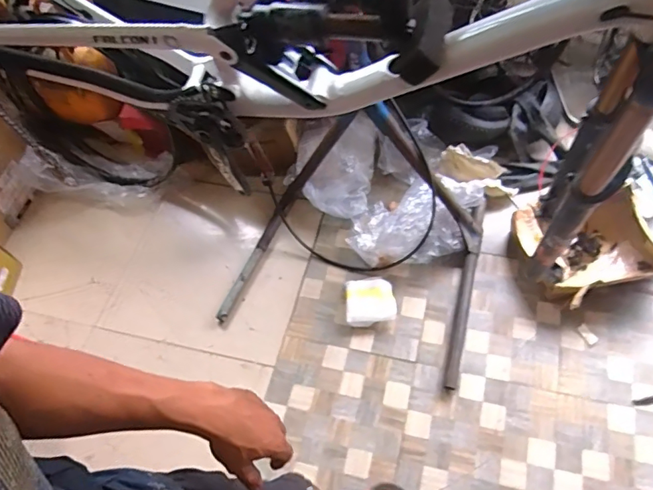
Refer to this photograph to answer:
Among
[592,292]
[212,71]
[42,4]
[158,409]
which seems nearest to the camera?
[158,409]

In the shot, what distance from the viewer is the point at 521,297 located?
147.6 cm

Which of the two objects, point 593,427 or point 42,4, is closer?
point 593,427

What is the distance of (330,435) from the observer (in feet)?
4.45

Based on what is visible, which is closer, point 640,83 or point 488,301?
point 640,83

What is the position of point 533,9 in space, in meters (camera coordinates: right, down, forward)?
(0.251, -0.285, 0.575)

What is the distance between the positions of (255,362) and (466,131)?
3.404 feet

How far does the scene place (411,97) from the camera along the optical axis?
5.954ft

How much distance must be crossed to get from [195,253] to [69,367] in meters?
1.27

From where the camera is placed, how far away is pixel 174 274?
5.452 ft

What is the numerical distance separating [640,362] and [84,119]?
80.10 inches

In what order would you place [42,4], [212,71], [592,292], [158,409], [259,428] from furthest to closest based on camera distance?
[42,4] → [592,292] → [212,71] → [259,428] → [158,409]

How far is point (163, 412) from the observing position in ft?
1.60

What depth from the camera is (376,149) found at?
1.75 meters

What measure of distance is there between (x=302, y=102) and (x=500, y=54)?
0.32 m

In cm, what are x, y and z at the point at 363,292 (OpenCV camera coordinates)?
(11.6, 14.8, 152.0)

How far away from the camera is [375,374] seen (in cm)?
142.8

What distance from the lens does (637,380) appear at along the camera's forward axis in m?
1.31

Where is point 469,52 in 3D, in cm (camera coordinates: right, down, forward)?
(18.6, -25.1, 62.4)

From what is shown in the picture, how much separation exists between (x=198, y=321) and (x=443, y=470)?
847 mm

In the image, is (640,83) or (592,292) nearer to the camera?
(640,83)

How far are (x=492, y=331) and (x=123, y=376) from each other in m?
1.18

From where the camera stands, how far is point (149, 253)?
172.3 cm
